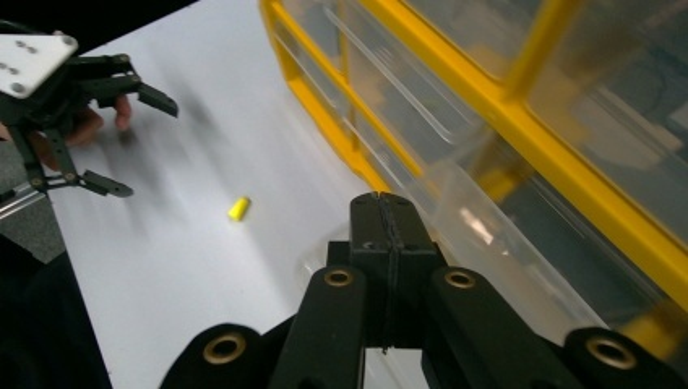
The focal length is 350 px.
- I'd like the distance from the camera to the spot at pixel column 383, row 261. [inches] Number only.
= 3.1
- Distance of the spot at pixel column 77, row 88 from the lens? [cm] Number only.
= 31.6
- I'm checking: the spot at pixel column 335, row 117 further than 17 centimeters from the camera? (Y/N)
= Y
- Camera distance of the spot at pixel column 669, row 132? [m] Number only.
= 0.095
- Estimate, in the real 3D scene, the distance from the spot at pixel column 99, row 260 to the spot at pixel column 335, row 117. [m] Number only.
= 0.280
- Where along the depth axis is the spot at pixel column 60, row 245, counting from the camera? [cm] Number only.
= 104.5
